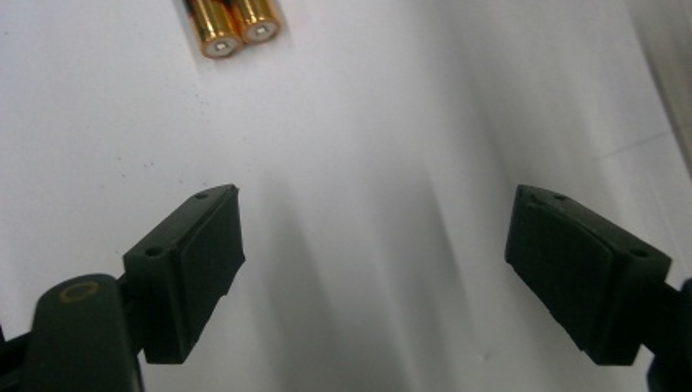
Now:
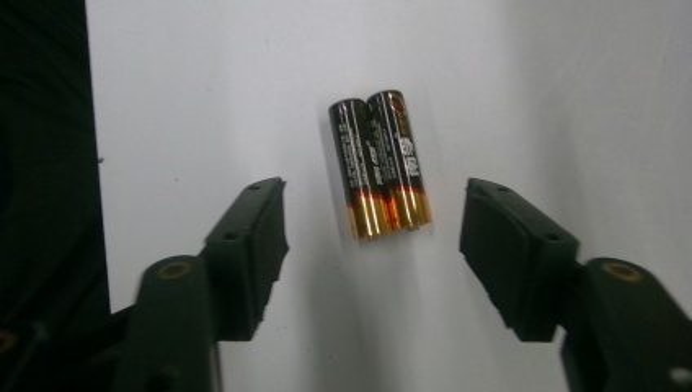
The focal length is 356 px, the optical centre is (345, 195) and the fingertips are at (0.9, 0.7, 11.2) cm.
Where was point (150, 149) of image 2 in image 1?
out of view
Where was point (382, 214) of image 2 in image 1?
[225, 18]
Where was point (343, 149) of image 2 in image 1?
out of view
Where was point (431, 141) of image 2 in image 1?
out of view
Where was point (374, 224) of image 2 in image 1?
[216, 27]
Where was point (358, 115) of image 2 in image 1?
out of view
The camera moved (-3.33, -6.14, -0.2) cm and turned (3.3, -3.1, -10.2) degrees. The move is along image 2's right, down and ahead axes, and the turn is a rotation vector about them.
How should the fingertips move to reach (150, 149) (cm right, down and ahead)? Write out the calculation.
In image 1: out of view, so can't triangulate
Estimated depth ≈ 13.6 cm
Right of the camera = (x − centre x) × depth / focal length = (150 − 345) × 13.6 / 356 = -7.4 cm
Down from the camera = (y − centre y) × depth / focal length = (149 − 195) × 13.6 / 356 = -1.8 cm
From the fingertips = (right, down, depth) − fingertips = (-7.4, -1.8, 13.6) − (0.9, 0.7, 11.2) = (-8.3, -2.5, 2.4) cm
If I closed now, would that point be between the fingertips? no
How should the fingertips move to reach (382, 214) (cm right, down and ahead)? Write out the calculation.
In image 1: (225, 18)
Lens distortion: small
Without the rotation = (225, 18) rotated by (-3.3, 3.1, 10.2) degrees = (279, 29)
Shift in y = 29 − 214 = -185 px
Pixels from centre = 29 − 195 = -166 px
Depth = (focal length × move down − pixels from centre × move ahead) / shift = (356 × (-6.14) − (-166) × (-0.2)) / (-185) = (-2185.84 − 33.2) / (-185) = -2219.04 / (-185) = 12.0 cm
Right of the camera = (x − centre x) × depth / focal length = (382 − 345) × 12.0 / 356 = 1.2 cm
Down from the camera = (y − centre y) × depth / focal length = (214 − 195) × 12.0 / 356 = 0.6 cm
From the fingertips = (right, down, depth) − fingertips = (1.2, 0.6, 12.0) − (0.9, 0.7, 11.2) = (0.3, -0.1, 0.8) cm
If I closed now, would that point be between the fingertips? maybe
